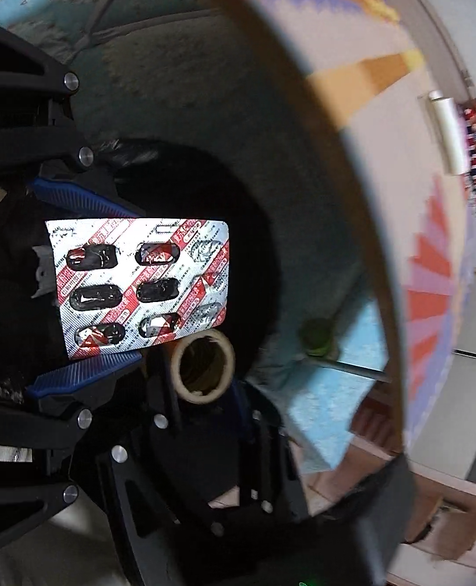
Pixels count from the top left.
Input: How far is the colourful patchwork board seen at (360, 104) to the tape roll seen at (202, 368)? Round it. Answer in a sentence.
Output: The distance of the colourful patchwork board seen at (360, 104) from the tape roll seen at (202, 368) is about 19 cm.
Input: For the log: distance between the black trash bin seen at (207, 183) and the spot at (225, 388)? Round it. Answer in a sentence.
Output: The spot at (225, 388) lies at a distance from the black trash bin seen at (207, 183) of about 14 cm.
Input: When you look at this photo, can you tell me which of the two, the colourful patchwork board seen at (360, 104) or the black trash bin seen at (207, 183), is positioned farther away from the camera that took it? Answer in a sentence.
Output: Of the colourful patchwork board seen at (360, 104) and the black trash bin seen at (207, 183), the one farther from the camera is the black trash bin.
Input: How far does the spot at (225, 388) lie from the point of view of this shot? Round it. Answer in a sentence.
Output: From where the picture was taken, the spot at (225, 388) is about 16 cm away.
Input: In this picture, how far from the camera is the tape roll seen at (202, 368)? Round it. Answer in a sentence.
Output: The tape roll seen at (202, 368) has a depth from the camera of 18 cm.
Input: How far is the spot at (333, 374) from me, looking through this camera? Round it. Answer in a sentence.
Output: The camera is separated from the spot at (333, 374) by 61 cm.
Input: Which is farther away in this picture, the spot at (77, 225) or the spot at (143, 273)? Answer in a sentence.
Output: Of the spot at (77, 225) and the spot at (143, 273), the one sitting further away is the spot at (143, 273).
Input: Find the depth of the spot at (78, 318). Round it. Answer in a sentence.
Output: The distance from the camera to the spot at (78, 318) comes out to 10 cm.
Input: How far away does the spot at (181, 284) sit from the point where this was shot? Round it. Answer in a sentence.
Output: Judging by eye, the spot at (181, 284) is 13 cm from the camera.
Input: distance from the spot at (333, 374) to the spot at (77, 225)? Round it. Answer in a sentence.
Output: Going straight from the spot at (333, 374) to the spot at (77, 225) covers 64 cm.
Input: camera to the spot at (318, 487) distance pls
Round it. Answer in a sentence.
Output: The spot at (318, 487) sits 159 cm from the camera.
